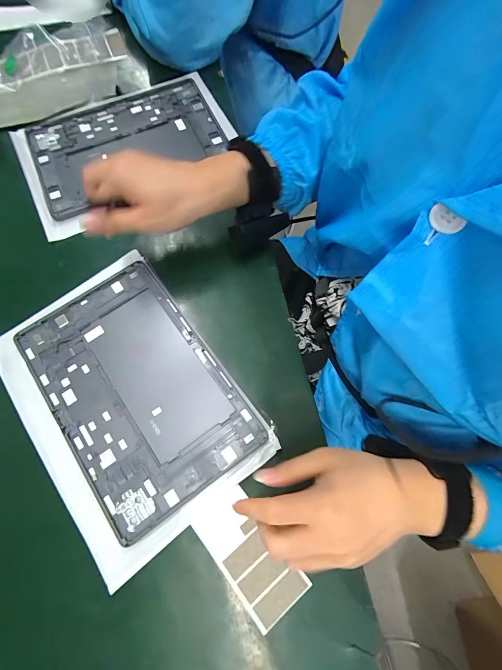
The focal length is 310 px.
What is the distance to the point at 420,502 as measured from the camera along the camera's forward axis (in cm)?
23.5

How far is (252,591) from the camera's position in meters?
0.272

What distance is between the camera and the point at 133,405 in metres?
0.323

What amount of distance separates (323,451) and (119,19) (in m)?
0.749

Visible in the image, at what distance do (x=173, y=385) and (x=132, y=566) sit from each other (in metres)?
0.166

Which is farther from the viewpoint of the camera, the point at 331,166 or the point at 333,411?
the point at 333,411

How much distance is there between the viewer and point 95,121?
460 mm

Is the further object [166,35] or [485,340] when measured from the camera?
[166,35]

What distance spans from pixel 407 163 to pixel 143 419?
12.20 inches

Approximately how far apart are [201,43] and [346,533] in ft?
2.079

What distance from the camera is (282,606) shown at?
0.267 m

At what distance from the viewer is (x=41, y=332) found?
349mm

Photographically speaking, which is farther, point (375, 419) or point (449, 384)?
point (375, 419)

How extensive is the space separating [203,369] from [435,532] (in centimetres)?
24.4

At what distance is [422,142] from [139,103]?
442mm

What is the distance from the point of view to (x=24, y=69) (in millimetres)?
433

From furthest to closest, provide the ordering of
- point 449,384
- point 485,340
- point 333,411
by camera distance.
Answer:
point 333,411, point 449,384, point 485,340

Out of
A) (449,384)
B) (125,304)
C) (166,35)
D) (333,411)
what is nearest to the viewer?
(449,384)

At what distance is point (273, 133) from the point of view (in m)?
0.329

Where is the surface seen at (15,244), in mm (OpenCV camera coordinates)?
(-302, -115, 398)

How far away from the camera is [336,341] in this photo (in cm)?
34.8

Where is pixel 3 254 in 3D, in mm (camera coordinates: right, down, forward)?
(-316, -102, 395)

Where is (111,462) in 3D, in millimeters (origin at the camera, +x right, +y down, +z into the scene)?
(-139, 127, 302)
